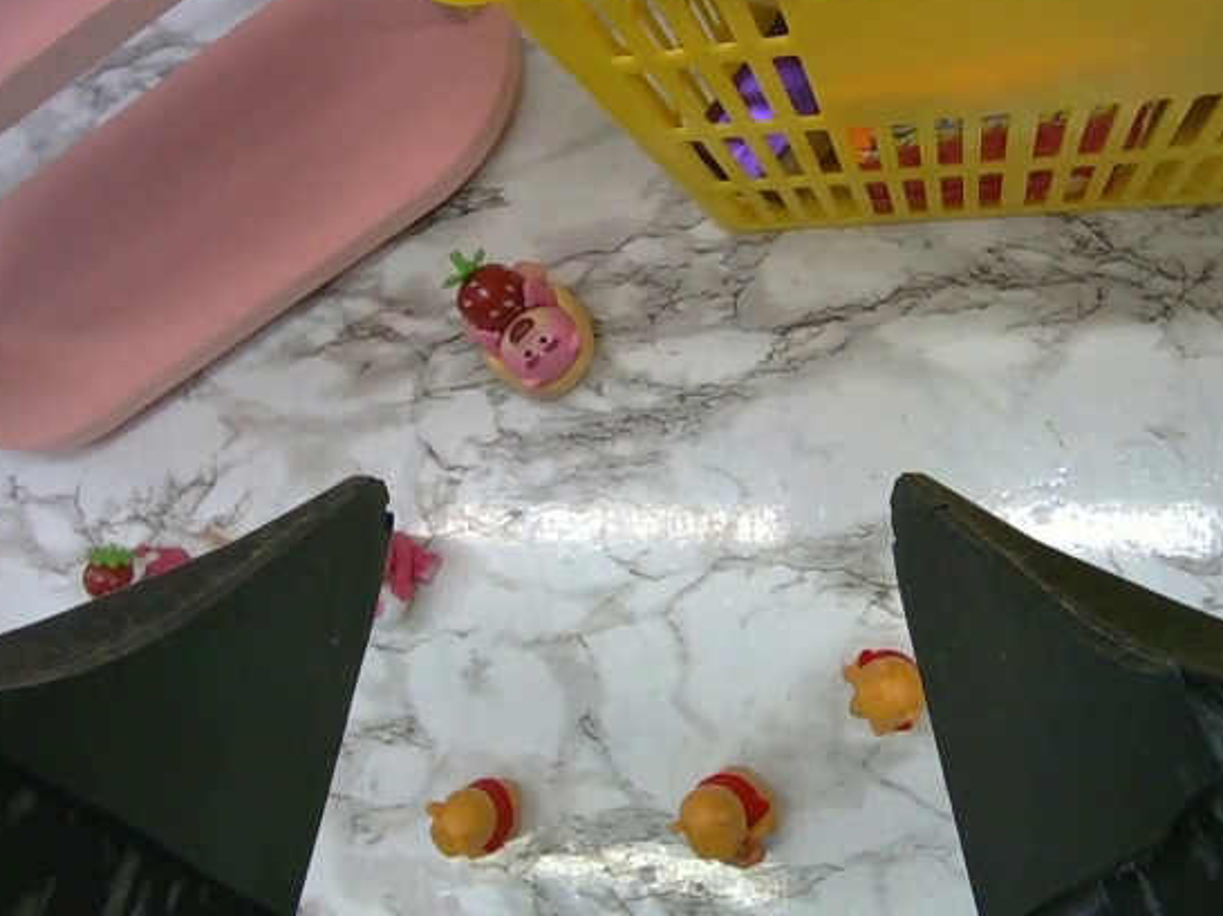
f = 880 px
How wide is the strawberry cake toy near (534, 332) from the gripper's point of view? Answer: Just about 4.5 centimeters.
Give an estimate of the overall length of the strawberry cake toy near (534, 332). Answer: Around 8.1 centimeters long.
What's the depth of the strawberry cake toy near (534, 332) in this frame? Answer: Estimated at 39.7 centimeters.
